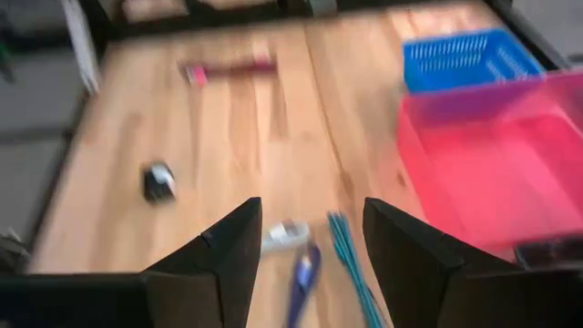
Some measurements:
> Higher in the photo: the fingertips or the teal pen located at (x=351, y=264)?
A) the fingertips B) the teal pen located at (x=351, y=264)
A
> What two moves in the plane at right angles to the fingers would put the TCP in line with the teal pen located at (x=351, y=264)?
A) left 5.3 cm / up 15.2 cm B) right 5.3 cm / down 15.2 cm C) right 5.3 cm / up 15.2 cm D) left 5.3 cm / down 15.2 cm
B
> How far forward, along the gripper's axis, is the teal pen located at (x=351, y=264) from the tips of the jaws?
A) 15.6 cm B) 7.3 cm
A
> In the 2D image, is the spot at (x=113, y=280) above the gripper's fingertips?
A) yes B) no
B
